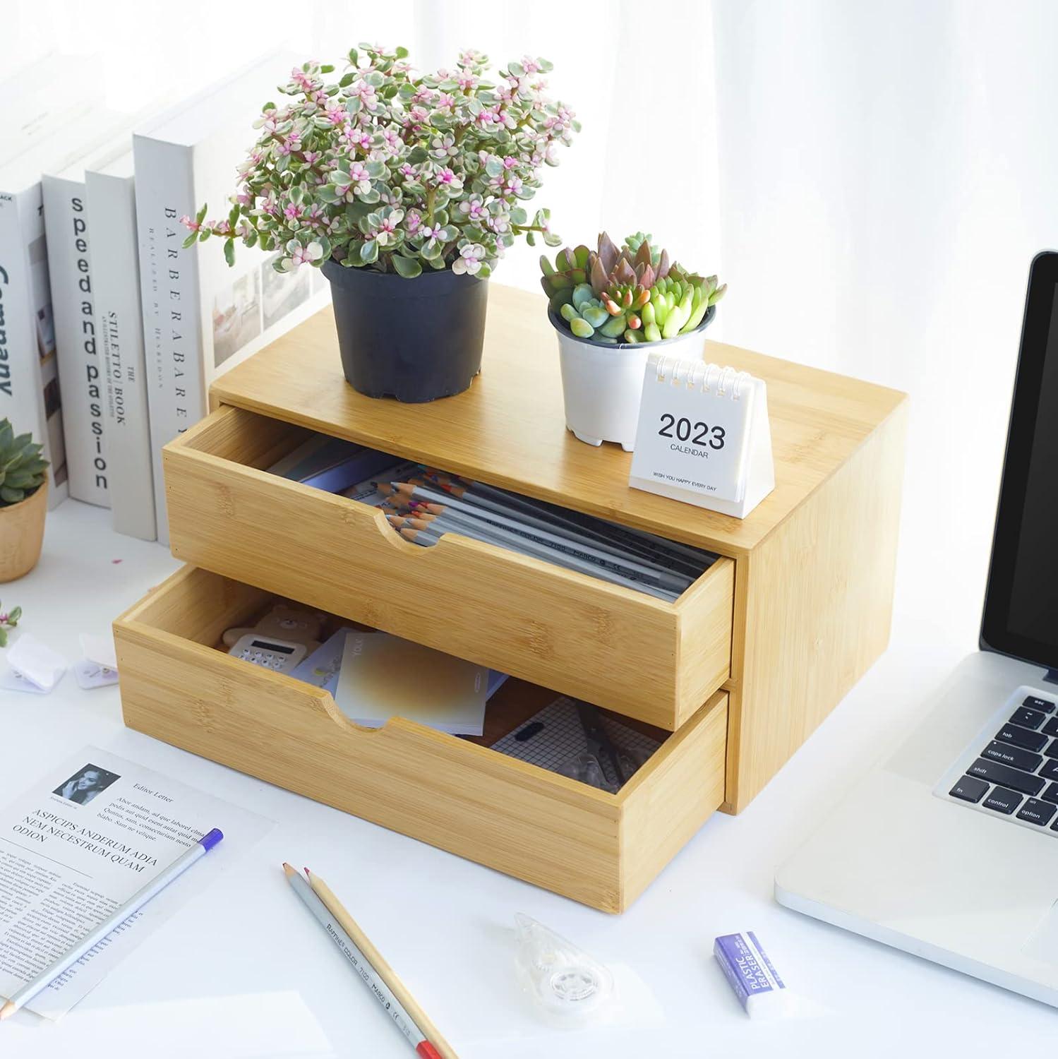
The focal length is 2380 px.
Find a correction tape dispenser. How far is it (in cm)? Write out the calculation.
Pixel: (562, 976)
Edges: (514, 916), (600, 1016)
Size in pixels = √((600 − 514)² + (1016 − 916)²) = 132 px
True size ≈ 6.4 cm
Distance from the camera = focal length × true size ÷ size in pixels = 2380 × 6.4 ÷ 132 = 115.4 cm
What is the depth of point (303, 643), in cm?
136.5
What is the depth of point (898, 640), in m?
1.410
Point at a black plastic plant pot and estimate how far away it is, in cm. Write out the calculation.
Pixel: (408, 330)
Edges: (336, 313), (480, 349)
Size in pixels = √((480 − 336)² + (349 − 313)²) = 148 px
True size ≈ 7.9 cm
Distance from the camera = focal length × true size ÷ size in pixels = 2380 × 7.9 ÷ 148 = 127.0 cm
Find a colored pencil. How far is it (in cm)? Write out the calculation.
Pixel: (549, 539)
Edges: (394, 484), (687, 588)
Size in pixels = √((687 − 394)² + (588 − 484)²) = 311 px
True size ≈ 16.2 cm
Distance from the camera = focal length × true size ÷ size in pixels = 2380 × 16.2 ÷ 311 = 124.0 cm
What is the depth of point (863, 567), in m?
1.311
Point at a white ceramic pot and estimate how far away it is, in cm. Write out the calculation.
Pixel: (611, 380)
Edges: (567, 414), (715, 306)
Size in pixels = √((715 − 567)² + (414 − 306)²) = 183 px
True size ≈ 9.4 cm
Distance from the camera = focal length × true size ÷ size in pixels = 2380 × 9.4 ÷ 183 = 122.3 cm
